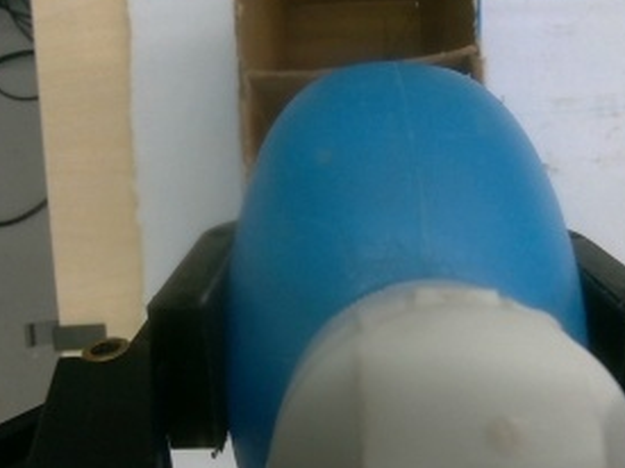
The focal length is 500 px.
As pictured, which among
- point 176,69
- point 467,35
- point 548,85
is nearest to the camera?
point 467,35

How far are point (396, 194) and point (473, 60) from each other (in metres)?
0.148

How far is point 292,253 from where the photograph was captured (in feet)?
0.248

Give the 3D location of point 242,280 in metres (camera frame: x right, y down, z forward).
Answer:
(-0.011, 0.008, 0.082)

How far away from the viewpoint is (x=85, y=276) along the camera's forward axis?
0.418 metres

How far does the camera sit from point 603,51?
34.7cm

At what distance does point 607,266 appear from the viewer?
8.4 cm

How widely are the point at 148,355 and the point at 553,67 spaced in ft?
1.215

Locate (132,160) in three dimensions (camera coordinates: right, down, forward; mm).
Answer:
(-140, -58, 396)

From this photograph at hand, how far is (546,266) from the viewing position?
75 millimetres

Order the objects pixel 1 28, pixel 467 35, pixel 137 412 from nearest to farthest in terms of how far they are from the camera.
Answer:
pixel 137 412, pixel 467 35, pixel 1 28

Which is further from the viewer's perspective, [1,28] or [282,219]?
[1,28]

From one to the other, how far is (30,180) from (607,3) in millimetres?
1189

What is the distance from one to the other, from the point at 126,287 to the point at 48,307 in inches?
35.23

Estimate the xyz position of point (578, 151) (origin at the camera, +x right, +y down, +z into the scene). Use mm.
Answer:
(195, -61, 350)

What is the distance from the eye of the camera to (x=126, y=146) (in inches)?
16.06

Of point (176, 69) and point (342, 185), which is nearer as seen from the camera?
point (342, 185)

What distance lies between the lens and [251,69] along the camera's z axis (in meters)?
0.221

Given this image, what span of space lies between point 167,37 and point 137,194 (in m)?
0.123

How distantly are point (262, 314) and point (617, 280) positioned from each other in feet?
0.195

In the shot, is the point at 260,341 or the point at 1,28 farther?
the point at 1,28

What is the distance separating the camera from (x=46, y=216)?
3.823ft

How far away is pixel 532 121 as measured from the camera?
353 millimetres
